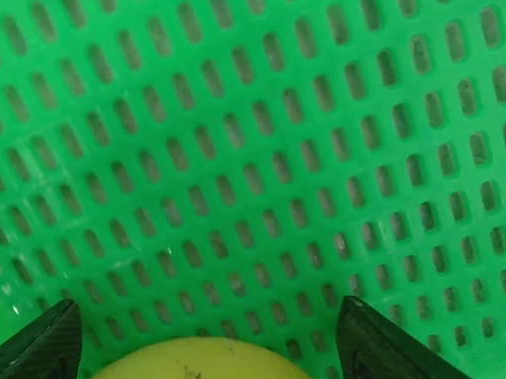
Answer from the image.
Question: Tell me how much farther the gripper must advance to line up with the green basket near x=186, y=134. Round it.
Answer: 1 centimeter

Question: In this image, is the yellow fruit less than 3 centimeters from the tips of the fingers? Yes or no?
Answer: yes

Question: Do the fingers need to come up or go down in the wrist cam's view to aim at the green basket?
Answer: up

